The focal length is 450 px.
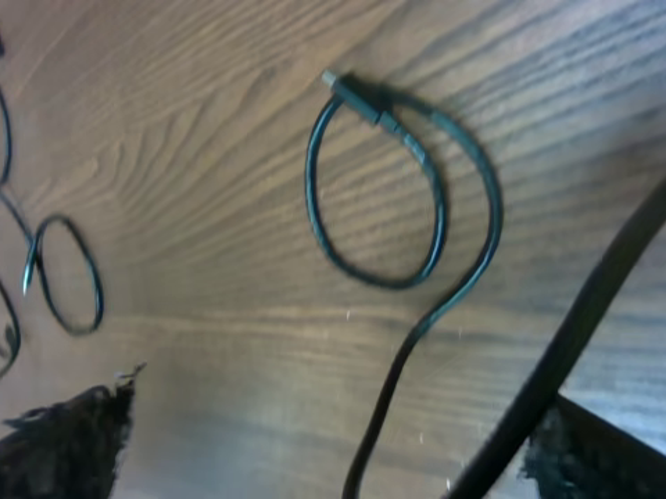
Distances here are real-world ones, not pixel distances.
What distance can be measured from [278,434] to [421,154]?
0.185m

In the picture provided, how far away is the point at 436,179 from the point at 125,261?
25.1cm

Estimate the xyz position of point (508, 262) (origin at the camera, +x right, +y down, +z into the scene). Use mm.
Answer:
(65, 5, 166)

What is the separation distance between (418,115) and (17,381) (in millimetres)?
603

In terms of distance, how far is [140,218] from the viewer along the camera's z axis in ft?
1.005

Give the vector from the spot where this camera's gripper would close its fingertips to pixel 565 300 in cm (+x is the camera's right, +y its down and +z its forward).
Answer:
(8.2, -1.7, 6.2)

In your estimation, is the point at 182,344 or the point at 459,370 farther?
the point at 182,344

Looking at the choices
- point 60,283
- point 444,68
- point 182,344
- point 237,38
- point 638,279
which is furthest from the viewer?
point 60,283

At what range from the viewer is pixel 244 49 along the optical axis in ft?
0.722

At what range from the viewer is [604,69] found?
0.448ft

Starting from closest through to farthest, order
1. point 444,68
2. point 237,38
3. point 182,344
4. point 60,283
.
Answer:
point 444,68 → point 237,38 → point 182,344 → point 60,283

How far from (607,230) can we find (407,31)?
0.332 ft

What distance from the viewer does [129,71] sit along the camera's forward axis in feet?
0.921

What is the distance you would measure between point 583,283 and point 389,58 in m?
0.110

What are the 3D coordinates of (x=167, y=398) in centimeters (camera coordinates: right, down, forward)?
(-12.4, 11.2, 33.6)

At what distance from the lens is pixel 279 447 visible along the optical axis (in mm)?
268

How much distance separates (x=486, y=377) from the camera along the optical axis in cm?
18.0

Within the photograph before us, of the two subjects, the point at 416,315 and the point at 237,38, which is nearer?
the point at 416,315

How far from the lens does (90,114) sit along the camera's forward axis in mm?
319

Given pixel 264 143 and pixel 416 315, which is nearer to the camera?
pixel 416 315

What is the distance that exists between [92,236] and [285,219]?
21.0 cm

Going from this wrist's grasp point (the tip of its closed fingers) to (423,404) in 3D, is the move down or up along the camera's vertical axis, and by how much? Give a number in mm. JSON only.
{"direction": "down", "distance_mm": 35}

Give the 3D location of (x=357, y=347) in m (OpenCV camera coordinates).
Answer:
(0.012, 0.047, 0.217)

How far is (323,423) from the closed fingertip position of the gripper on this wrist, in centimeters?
15.8

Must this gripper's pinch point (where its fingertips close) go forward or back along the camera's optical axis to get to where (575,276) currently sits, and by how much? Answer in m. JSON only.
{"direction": "forward", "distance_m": 0.058}

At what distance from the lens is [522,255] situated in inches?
6.40

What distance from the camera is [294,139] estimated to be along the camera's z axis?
0.213 m
